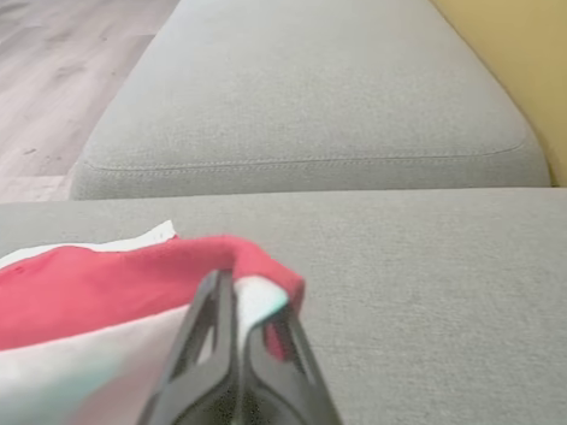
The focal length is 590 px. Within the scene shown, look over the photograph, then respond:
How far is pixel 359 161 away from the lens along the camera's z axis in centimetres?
66.0

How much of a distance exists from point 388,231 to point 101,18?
2646mm

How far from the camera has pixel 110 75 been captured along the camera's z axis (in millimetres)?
2023

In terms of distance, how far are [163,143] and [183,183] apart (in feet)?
0.201

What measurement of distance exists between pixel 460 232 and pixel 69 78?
6.109 feet

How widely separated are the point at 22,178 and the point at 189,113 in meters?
0.831

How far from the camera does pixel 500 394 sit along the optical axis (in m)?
0.317

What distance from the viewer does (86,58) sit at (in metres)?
2.217

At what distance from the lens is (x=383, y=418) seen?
0.305m

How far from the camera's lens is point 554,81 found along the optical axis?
28.52 inches

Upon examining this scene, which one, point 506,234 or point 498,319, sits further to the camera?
point 506,234

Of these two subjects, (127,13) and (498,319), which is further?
(127,13)

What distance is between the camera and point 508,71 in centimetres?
88.1

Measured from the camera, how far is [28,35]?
2.569 metres

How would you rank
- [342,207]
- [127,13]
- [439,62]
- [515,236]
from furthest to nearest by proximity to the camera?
1. [127,13]
2. [439,62]
3. [342,207]
4. [515,236]

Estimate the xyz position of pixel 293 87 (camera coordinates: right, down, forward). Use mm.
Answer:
(11, -158, 765)

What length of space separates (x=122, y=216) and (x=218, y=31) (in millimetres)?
585

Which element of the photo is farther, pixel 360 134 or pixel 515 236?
pixel 360 134

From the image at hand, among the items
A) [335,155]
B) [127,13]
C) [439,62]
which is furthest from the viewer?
[127,13]

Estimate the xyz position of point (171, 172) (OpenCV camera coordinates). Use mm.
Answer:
(-128, -45, 669)

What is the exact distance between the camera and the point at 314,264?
0.416 meters

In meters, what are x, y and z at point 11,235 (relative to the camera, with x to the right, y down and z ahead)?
(-0.225, 0.019, 0.474)

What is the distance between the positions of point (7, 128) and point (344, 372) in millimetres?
1613
